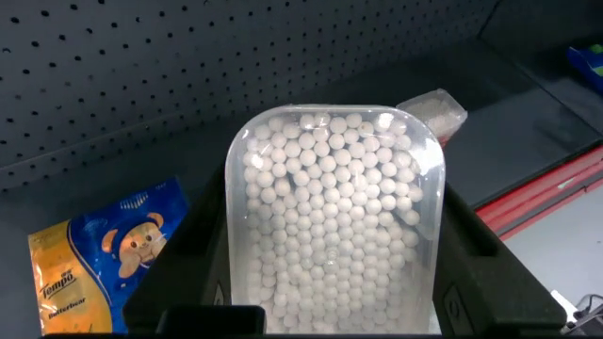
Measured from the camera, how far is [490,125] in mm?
485

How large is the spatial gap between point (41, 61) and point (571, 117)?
0.75 metres

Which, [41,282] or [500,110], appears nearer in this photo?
[41,282]

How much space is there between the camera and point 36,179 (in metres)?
0.42

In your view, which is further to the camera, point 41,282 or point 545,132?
point 545,132

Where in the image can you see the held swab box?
(329, 217)

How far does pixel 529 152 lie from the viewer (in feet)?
1.51

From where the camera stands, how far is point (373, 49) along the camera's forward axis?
0.51m

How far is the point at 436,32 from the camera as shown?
54.6cm

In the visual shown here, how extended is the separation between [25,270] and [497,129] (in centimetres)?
67.3

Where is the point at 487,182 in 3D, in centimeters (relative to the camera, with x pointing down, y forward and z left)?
(1.5, 42.8, -26.5)

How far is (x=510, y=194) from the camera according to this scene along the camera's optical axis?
0.42m

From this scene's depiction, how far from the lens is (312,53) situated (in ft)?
1.51

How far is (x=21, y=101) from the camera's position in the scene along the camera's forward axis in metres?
0.34

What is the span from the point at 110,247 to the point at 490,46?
2.319ft

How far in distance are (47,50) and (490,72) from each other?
657 mm

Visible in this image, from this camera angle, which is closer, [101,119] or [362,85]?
[101,119]

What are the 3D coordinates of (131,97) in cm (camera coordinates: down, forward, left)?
(-9.5, 39.2, 21.6)
